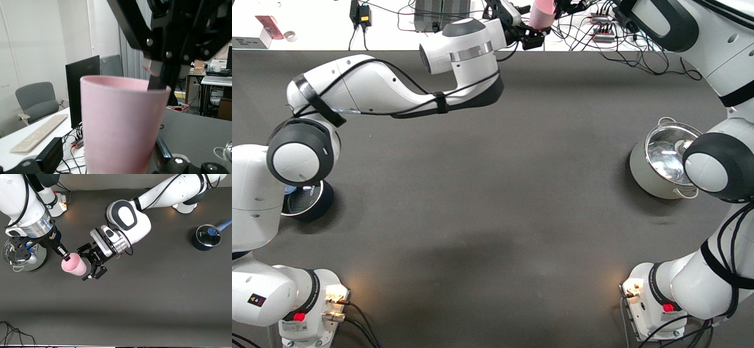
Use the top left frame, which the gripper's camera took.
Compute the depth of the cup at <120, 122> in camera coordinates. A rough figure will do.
Around 11 cm.

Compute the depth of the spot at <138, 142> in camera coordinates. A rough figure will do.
Around 11 cm.

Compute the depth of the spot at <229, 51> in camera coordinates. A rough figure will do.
Around 210 cm.

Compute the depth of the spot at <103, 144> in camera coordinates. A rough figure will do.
Around 11 cm.

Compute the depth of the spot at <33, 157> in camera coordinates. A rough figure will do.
Around 78 cm.

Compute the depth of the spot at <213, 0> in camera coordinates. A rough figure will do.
Around 12 cm.

